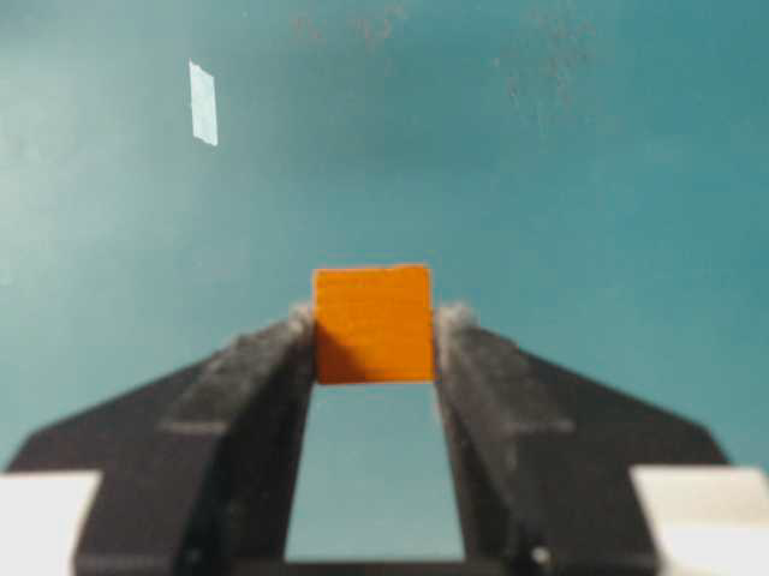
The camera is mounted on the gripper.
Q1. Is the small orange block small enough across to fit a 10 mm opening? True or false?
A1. False.

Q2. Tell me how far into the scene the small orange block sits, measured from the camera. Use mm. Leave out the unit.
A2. 155

